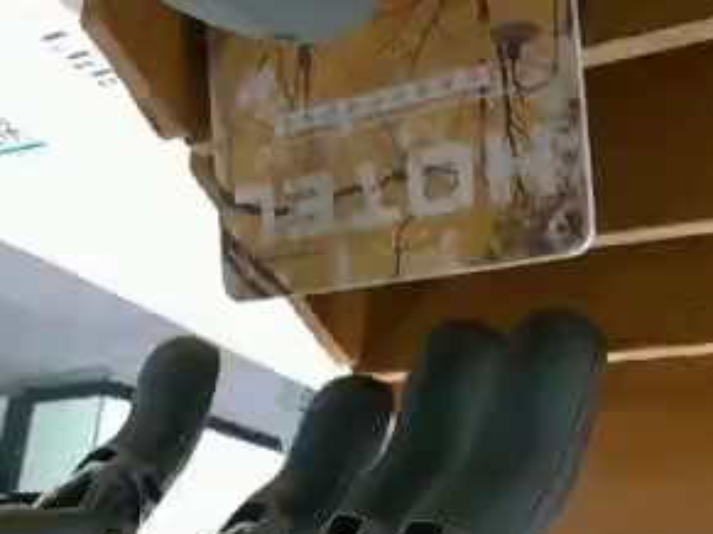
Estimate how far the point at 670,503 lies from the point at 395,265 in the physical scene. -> Roughly 9.3 centimetres.
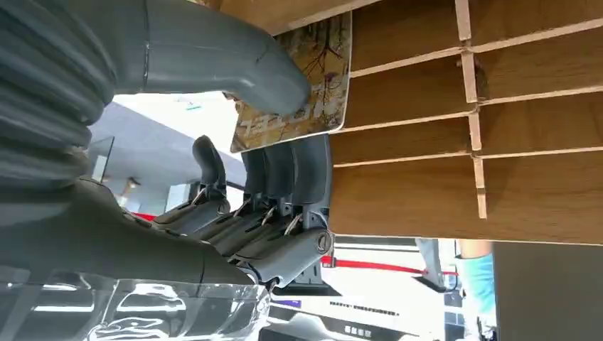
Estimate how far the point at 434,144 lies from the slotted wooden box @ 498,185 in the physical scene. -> Roughly 5.9 centimetres.
